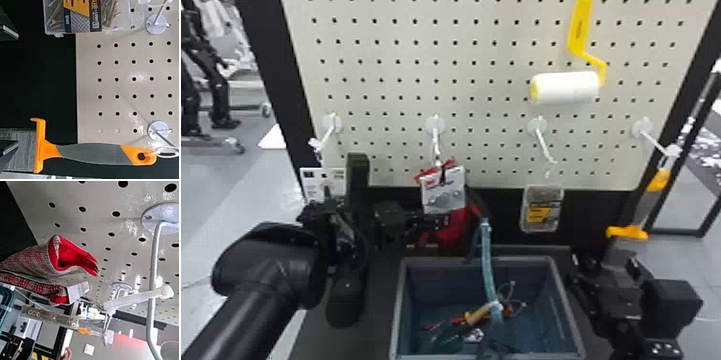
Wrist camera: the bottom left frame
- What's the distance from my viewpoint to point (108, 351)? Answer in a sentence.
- Looking through the camera, point (108, 351) is about 263.1 centimeters away.
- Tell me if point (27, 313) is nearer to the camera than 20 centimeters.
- No
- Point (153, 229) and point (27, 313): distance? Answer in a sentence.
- The direct distance between point (153, 229) and point (27, 313) works out to 23.5 centimeters.
